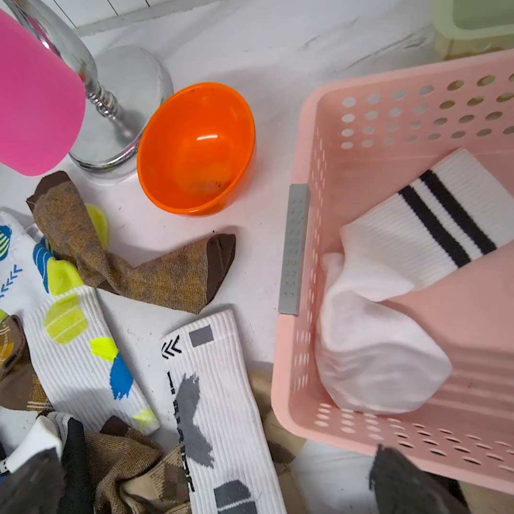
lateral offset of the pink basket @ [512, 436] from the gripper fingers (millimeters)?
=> right by 197 millimetres
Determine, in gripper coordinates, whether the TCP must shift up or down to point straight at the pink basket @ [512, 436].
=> down
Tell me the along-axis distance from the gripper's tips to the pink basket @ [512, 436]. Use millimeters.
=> approx. 86 millimetres
